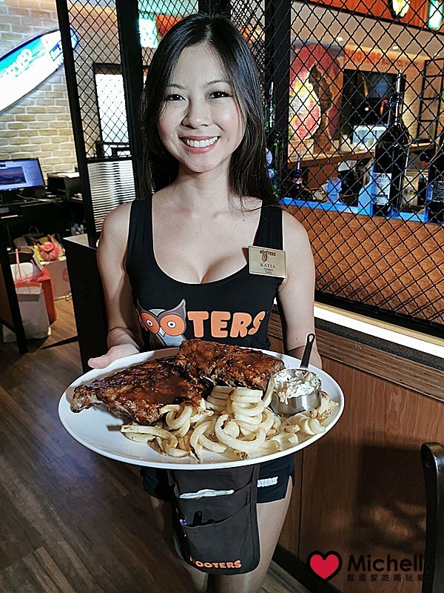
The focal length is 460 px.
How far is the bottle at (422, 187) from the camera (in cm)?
277.0
